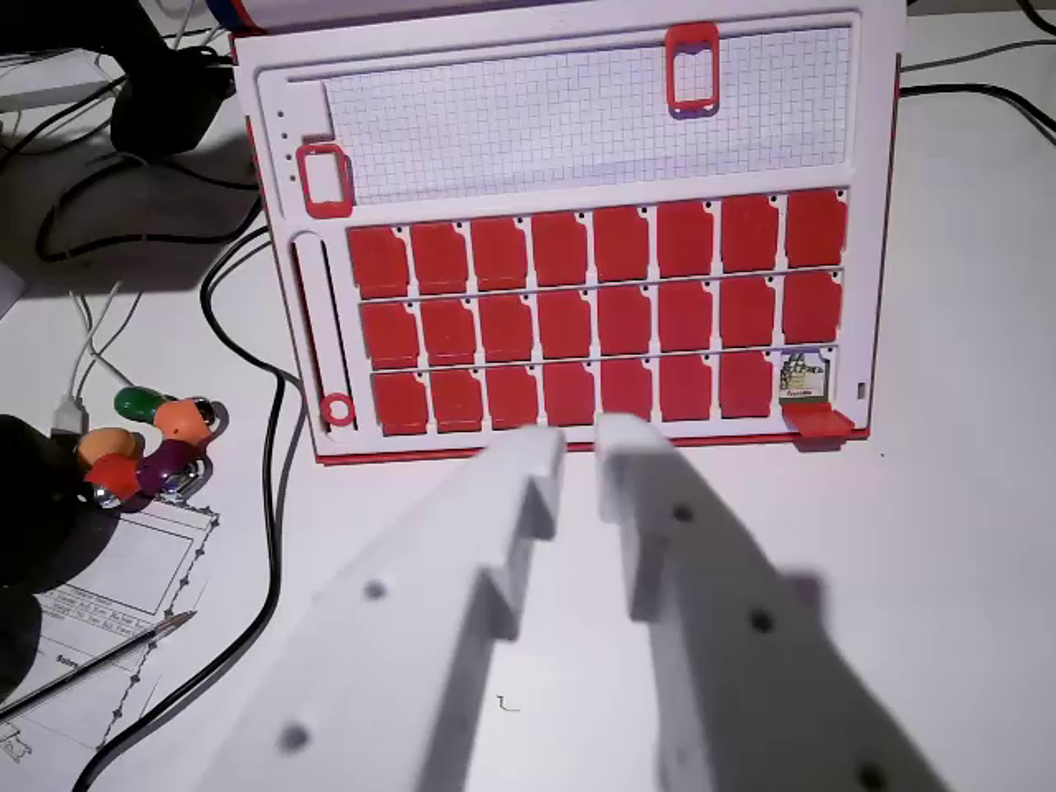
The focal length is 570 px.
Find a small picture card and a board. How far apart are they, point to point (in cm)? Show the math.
Small picture card: pixel (804, 375), depth: about 30.3 cm
Board: pixel (570, 248), depth: about 29.1 cm
Gap in the image plane: about 14.0 cm
Depth gap = 30.3 - 29.1 = 1.2 cm
Straight-line distance = sqrt(gap in the image plane^2 + depth gap^2) = sqrt(14.0^2 + 1.2^2) = 14.1 cm
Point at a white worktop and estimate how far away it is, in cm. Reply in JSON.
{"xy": [972, 545], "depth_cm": 28.3}
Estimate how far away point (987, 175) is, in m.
0.40
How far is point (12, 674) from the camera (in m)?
0.30
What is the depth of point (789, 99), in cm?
26.7
